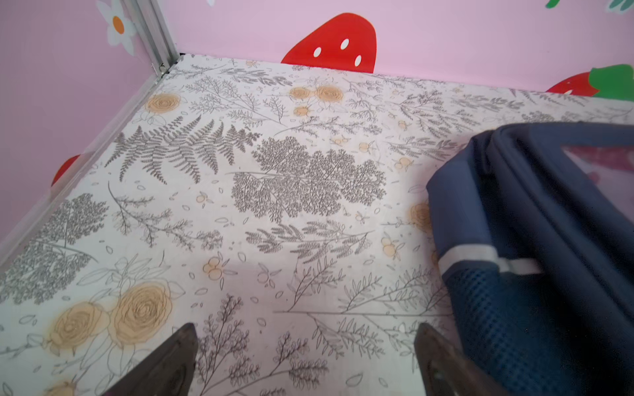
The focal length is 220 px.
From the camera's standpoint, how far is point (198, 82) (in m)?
0.308

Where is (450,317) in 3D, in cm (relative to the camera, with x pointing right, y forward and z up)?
(10.3, 16.0, -7.4)

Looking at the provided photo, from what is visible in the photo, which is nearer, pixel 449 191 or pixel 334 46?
pixel 449 191

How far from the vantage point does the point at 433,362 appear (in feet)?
0.269

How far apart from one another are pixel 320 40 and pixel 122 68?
0.290 m

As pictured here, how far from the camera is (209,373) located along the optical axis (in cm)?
13.8

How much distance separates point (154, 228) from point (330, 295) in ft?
0.512

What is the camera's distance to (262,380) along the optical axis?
0.137 metres

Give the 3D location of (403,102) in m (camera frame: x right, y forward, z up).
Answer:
(0.132, 0.304, 0.136)

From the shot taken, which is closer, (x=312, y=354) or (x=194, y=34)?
(x=312, y=354)

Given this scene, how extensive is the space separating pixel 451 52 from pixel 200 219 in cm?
41.9

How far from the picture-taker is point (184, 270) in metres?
0.171

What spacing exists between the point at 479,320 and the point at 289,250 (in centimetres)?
12.8

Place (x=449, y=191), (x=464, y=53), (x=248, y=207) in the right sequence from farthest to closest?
1. (x=464, y=53)
2. (x=248, y=207)
3. (x=449, y=191)

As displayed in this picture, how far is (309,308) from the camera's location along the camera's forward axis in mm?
160

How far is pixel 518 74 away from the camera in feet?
1.151

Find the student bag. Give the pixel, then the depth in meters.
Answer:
[549, 240], 0.130 meters

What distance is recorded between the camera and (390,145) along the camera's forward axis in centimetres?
25.7
